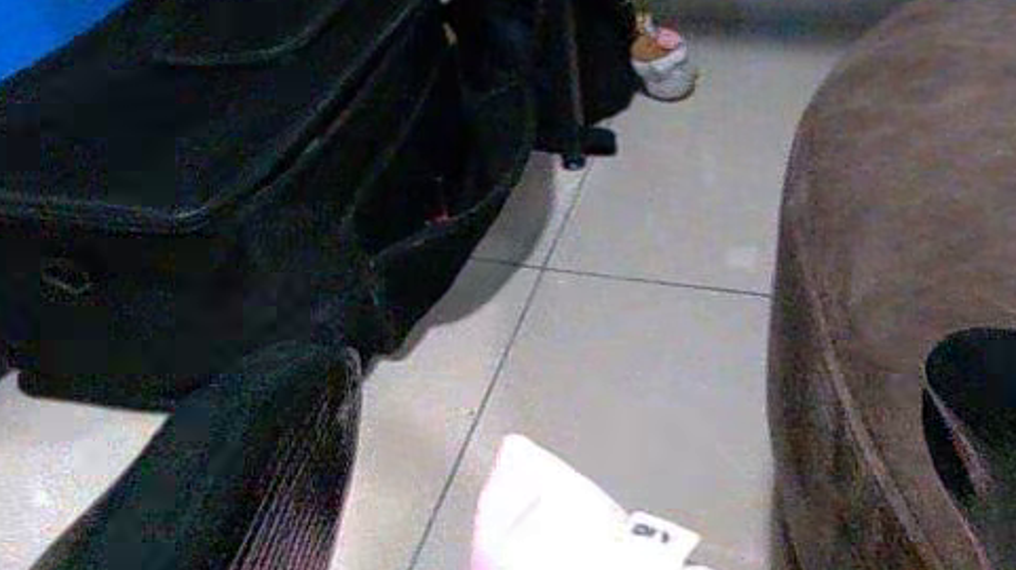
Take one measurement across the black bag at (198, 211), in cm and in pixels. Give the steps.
Physical span ~ 50.0 cm
Edges: (2, 339), (453, 48)
Apparent span = sqrt((453 - 2)**2 + (339 - 48)**2) = 537 px
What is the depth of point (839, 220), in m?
0.326
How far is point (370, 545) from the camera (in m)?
0.672
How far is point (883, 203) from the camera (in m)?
0.315
